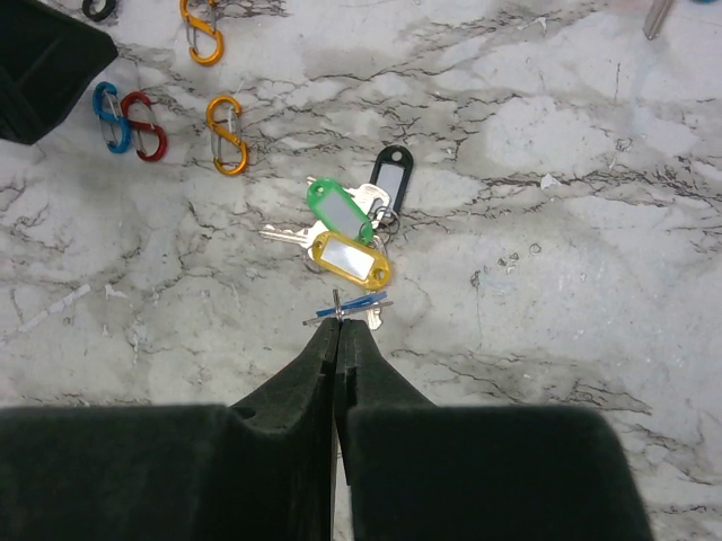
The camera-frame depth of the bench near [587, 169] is 237 mm.
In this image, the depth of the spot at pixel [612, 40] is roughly 238 mm.
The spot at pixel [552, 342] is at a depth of 236 mm.
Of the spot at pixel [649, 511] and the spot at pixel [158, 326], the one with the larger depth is the spot at pixel [158, 326].
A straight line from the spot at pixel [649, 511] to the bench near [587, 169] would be 179 mm long.
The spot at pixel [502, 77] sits 248 mm from the camera.
